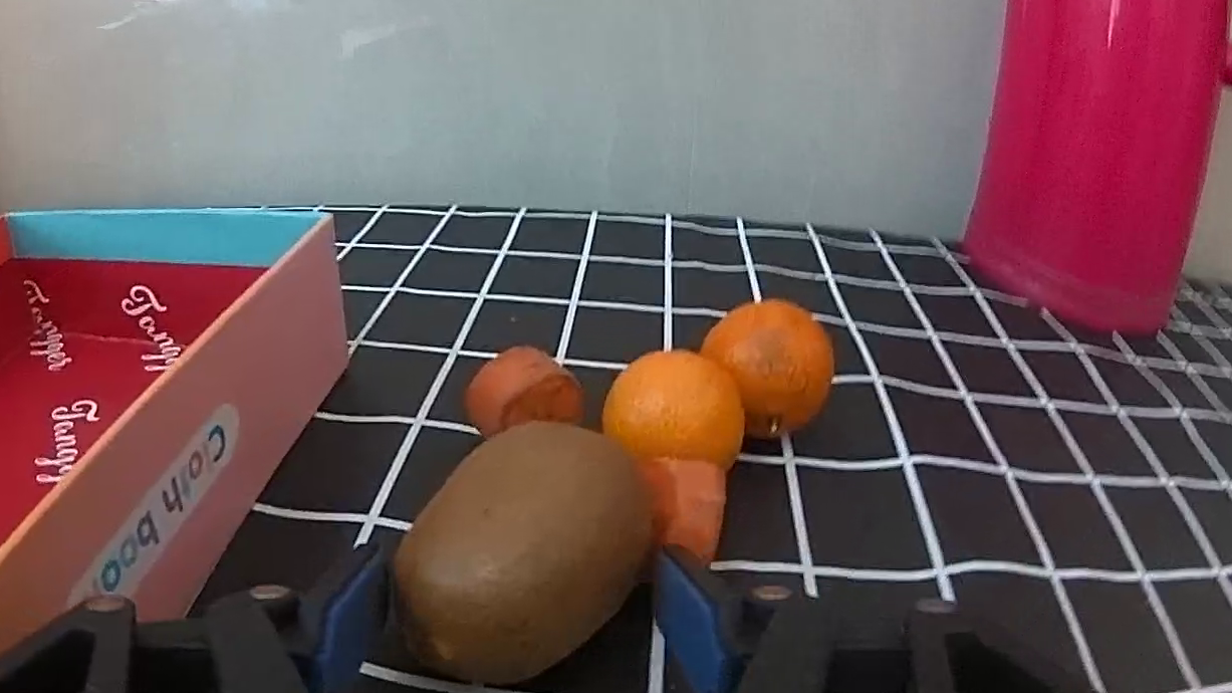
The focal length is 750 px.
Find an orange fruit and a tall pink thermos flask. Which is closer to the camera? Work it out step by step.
Orange fruit: at (673, 405), depth ≈ 18.5 cm
Tall pink thermos flask: at (1120, 56), depth ≈ 23.4 cm
Comparison: 18.5 < 23.4
Closer to the camera: orange fruit
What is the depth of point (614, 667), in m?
0.156
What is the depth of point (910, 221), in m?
0.393
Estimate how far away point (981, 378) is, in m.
0.252
